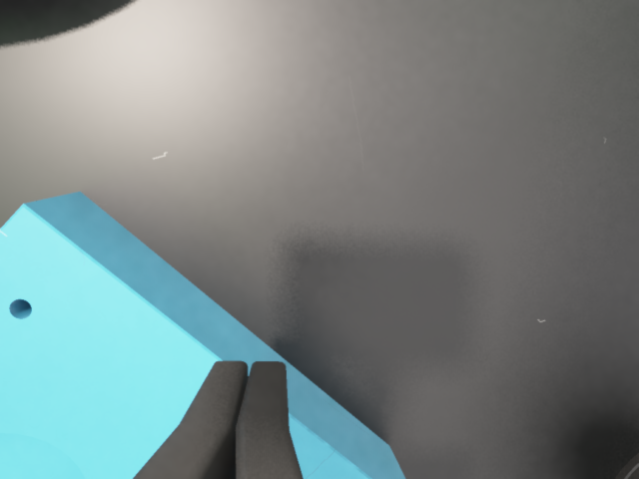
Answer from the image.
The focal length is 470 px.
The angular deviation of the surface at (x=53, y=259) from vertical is 90 deg.
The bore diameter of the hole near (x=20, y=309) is 0.5cm.
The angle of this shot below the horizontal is 77 deg.
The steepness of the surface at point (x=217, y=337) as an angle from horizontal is 90 deg.
